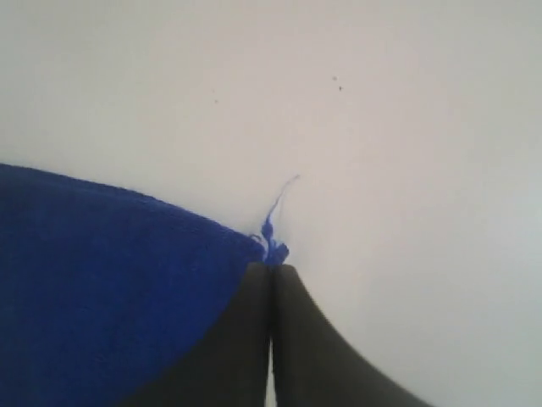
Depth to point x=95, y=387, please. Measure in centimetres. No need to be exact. 17
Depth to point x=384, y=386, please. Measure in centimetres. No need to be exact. 6
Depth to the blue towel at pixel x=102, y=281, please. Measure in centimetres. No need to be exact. 18
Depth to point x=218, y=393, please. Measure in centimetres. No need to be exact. 6
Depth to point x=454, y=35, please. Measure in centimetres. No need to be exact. 21
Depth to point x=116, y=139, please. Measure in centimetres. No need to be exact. 21
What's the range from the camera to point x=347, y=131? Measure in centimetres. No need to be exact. 20
